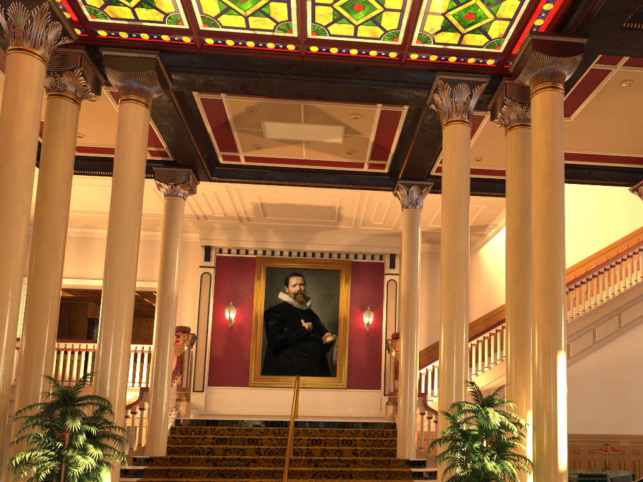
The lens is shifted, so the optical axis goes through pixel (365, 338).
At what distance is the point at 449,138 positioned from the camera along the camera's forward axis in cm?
677

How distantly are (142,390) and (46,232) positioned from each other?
12.1 ft

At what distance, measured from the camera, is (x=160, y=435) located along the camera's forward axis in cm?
909

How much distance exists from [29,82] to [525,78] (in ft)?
17.4

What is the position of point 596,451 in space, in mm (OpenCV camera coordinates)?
(3797, 1845, 8884)

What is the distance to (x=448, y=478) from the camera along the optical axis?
20.5 feet

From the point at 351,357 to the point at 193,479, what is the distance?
653 centimetres

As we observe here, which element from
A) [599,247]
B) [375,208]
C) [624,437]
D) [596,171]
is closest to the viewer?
[596,171]

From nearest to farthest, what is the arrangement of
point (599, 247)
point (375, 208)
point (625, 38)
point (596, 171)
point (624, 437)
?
point (625, 38), point (596, 171), point (624, 437), point (375, 208), point (599, 247)

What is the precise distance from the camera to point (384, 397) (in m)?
14.3

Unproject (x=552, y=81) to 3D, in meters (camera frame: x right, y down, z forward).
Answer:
(2.04, -2.83, 6.02)

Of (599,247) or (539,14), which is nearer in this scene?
(539,14)

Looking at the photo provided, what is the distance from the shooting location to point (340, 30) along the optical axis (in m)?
6.37

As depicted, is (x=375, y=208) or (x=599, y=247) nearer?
(x=375, y=208)

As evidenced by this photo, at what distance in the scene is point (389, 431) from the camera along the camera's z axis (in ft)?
33.5

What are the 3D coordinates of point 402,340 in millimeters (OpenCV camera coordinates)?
(680, 40, 9679)

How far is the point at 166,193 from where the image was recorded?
957 cm

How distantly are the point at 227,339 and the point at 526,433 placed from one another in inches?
379

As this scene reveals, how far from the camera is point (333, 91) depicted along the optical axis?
712 cm

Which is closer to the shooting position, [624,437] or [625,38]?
[625,38]

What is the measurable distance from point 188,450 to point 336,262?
700 centimetres

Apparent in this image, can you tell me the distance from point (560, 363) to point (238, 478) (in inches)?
215

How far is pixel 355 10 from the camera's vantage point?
6039 mm
